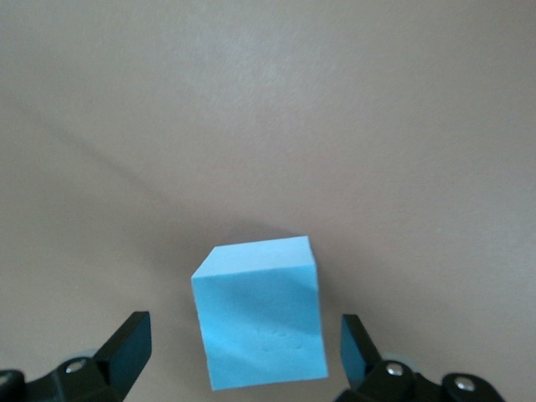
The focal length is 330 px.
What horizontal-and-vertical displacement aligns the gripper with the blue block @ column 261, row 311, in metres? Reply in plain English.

You'd go 0.007 m right and 0.008 m up.

